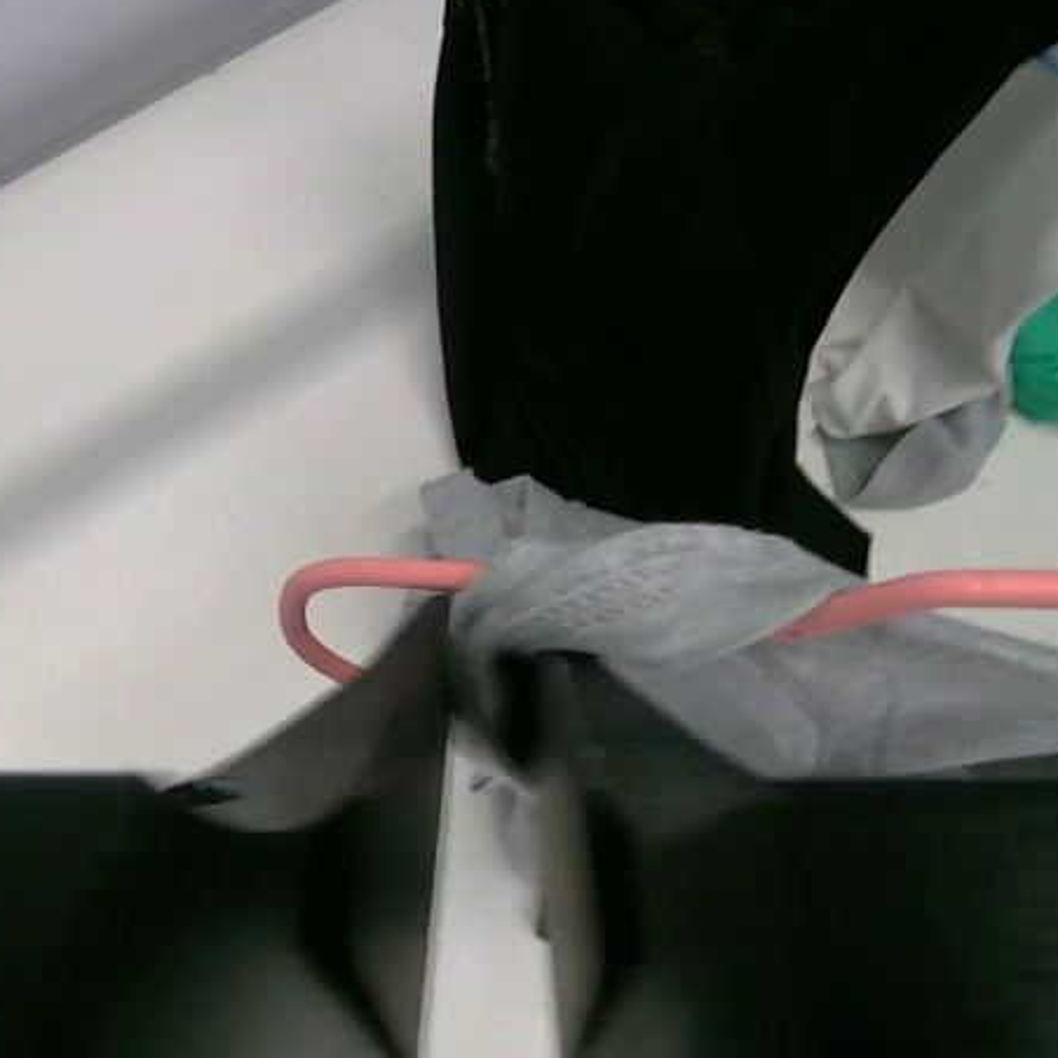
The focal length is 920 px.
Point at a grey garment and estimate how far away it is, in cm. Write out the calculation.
Pixel: (918, 465)
Endpoints: (830, 479), (1001, 437)
Size in pixels = sqrt((1001 - 830)^2 + (479 - 437)^2) = 176 px
Physical size ≈ 9.3 cm
Depth = focal length * physical size / size in pixels = 920 * 9.3 / 176 = 48.6 cm
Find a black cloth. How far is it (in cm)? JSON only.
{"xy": [676, 153], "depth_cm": 32.5}
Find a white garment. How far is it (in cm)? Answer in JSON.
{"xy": [1047, 179], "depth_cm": 34.8}
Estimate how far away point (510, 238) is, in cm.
42.8
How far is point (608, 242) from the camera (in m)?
0.385
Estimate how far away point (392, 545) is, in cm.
49.6
